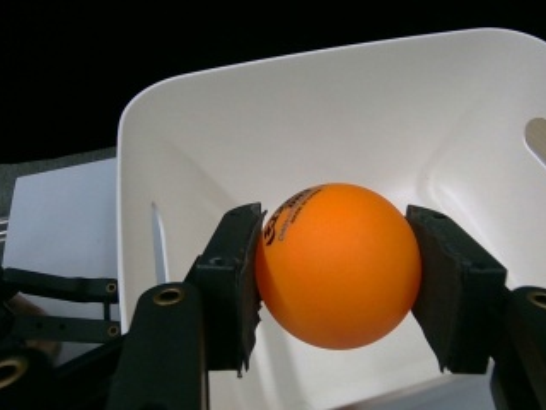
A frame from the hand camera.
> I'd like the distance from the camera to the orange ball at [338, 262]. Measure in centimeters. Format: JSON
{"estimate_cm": 7.9}
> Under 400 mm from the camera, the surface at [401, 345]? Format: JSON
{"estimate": true}
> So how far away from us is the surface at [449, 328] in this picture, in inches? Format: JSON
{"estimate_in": 2.9}
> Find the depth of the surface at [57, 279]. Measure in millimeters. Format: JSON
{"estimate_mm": 192}
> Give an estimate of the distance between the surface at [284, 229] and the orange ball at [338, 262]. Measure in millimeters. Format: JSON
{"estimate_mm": 15}
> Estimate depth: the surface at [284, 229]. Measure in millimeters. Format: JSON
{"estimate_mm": 86}
